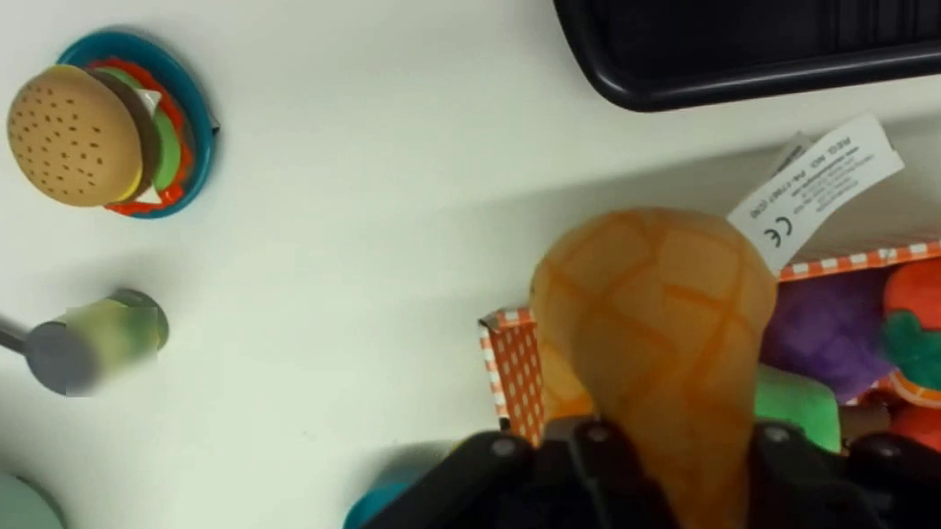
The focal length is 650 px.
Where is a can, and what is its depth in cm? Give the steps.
Location: (109, 335)
Edge pixels: (80, 307), (113, 373)
Apparent span = sqrt((113 - 80)**2 + (373 - 307)**2) = 74 px
True span ~ 4.3 cm
Distance = focal length * true span / apparent span = 650 * 4.3 / 74 = 37.8 cm
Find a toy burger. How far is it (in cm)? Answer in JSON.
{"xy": [109, 117], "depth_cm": 31.8}
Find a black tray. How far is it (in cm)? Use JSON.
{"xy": [670, 54], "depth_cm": 32.8}
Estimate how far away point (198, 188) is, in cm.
37.8
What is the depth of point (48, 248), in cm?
41.6
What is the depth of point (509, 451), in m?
0.120
